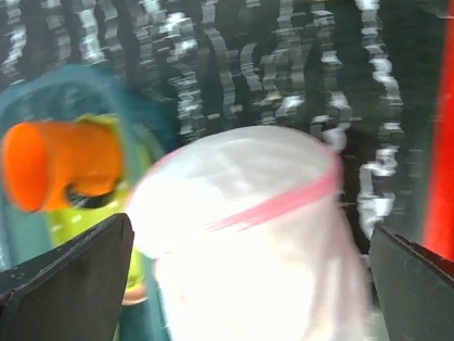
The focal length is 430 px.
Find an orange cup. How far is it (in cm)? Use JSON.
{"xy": [65, 167], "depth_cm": 38.3}
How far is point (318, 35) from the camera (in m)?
0.333
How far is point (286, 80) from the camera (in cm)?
35.3
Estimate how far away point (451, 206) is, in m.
0.221
